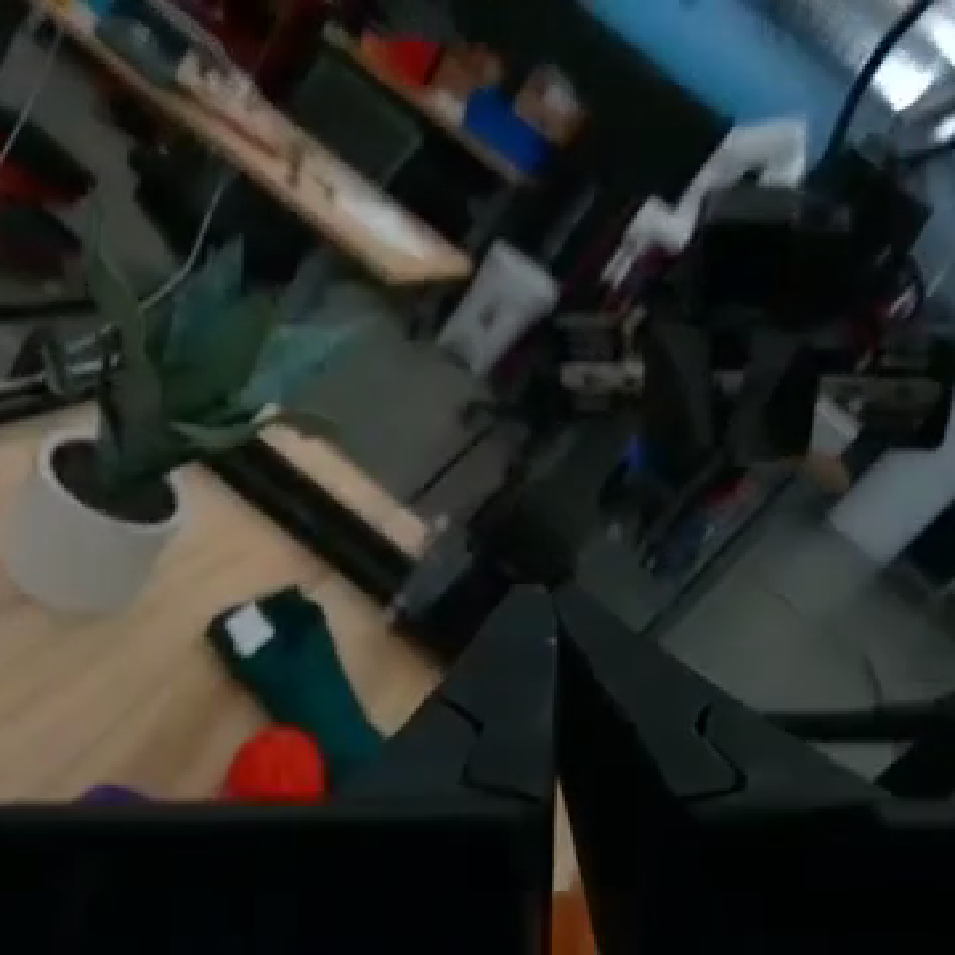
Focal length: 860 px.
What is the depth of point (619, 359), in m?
0.427
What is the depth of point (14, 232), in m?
2.800
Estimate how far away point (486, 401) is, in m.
4.575
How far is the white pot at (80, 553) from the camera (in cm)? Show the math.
Real span ~ 8.8 cm
Edges: (20, 494), (153, 567)
Apparent span = sqrt((153 - 20)**2 + (567 - 494)**2) = 152 px
Depth = focal length * real span / apparent span = 860 * 8.8 / 152 = 49.8 cm
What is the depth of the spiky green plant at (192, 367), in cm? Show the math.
Real span ~ 12.8 cm
Edges: (104, 372), (324, 360)
Apparent span = sqrt((324 - 104)**2 + (372 - 360)**2) = 220 px
Depth = focal length * real span / apparent span = 860 * 12.8 / 220 = 50.0 cm
